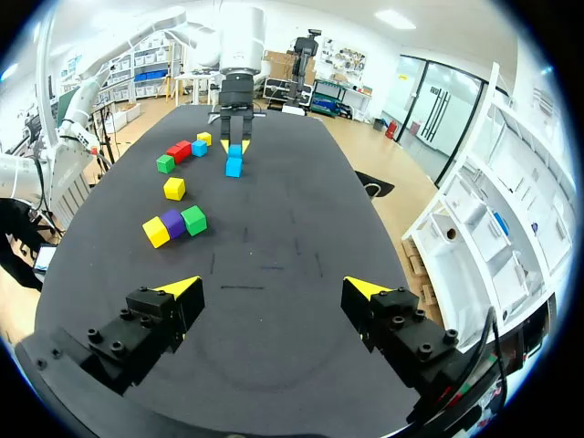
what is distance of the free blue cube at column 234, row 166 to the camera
39.0 cm

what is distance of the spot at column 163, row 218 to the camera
25.6 cm

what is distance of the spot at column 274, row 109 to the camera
294.6 cm

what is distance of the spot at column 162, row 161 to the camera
35.6 cm

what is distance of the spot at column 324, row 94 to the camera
370.5 cm

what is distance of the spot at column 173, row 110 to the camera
66.6 cm

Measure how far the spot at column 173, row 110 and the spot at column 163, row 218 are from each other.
67.3 cm

